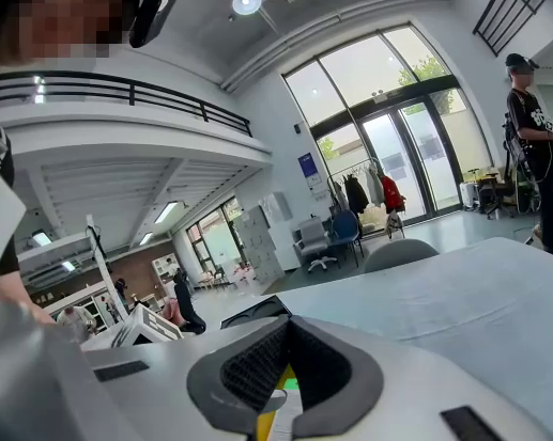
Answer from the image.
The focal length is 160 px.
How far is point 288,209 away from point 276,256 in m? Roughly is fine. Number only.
1.1

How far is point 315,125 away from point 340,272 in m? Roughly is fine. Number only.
3.2

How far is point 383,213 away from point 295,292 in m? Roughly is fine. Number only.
3.2

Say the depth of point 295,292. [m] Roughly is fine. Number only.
0.7

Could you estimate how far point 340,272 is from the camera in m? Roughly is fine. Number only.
2.2

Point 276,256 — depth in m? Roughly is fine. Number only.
3.6

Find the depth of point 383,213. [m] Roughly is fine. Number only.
3.0

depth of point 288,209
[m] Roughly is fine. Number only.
3.6

